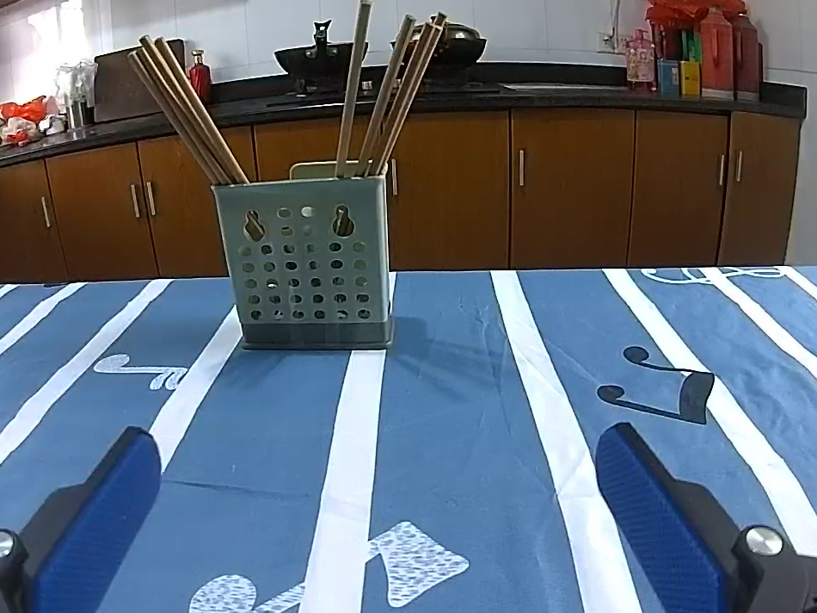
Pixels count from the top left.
Compare the depth of the perforated holder at x=303, y=239 and the cloth at x=379, y=604. Which is farther?
perforated holder

width of the perforated holder at x=303, y=239, in mm?
130

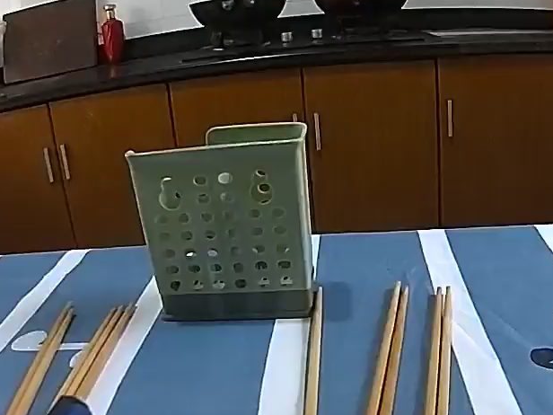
Compare the depth of the stick at x=376, y=382 and the wooden chopstick at x=317, y=316. Which is farther?
wooden chopstick

width of the green perforated utensil holder, in mm?
129

